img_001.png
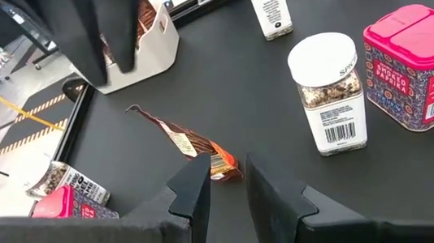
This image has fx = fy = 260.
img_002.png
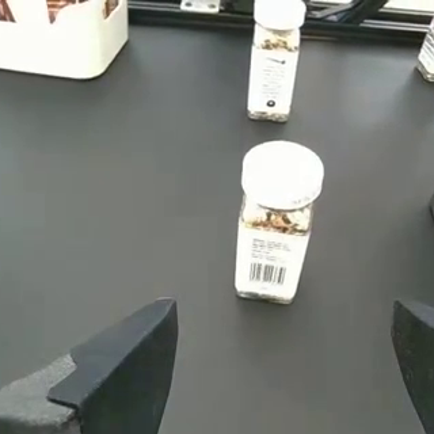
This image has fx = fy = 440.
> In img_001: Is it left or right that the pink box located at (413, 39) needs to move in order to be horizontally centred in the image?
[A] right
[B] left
B
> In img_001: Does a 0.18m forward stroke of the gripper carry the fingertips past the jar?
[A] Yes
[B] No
A
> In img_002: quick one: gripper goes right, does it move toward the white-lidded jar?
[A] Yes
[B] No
A
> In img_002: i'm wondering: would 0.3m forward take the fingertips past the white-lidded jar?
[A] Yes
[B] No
A
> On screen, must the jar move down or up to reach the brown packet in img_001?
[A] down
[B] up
A
